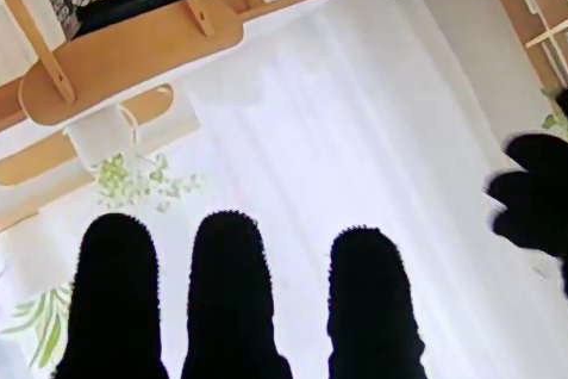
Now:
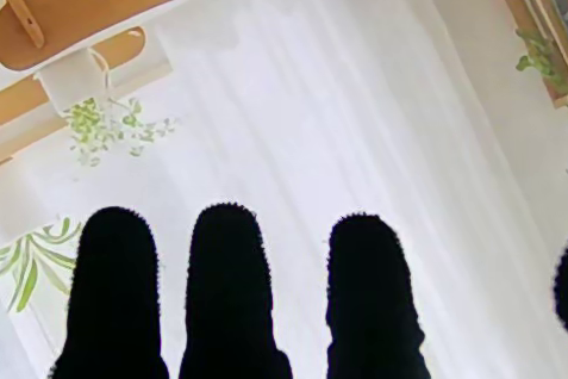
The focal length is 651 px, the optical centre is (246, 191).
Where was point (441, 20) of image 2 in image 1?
[465, 79]
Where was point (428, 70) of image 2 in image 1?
[453, 128]
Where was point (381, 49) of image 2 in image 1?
[406, 107]
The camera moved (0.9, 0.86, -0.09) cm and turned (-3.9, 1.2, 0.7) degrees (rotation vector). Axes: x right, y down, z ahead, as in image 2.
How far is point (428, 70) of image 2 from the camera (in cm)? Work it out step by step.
Same point in image 1: (453, 128)
Lens distortion: small
Corrected for the turn = (453, 128) rotated by (3.9, -1.2, -0.7) degrees = (439, 81)
Parallax in x = 439 - 428 = 11 px
Pixels from centre = 439 - 246 = 193 px
Depth = (focal length × move right - pixels from centre × move ahead) / parallax = (651 × 0.9 - 193 × (-0.09)) / 11 = (585.9 - (-17.37)) / 11 = 603.27 / 11 = 54.8 cm
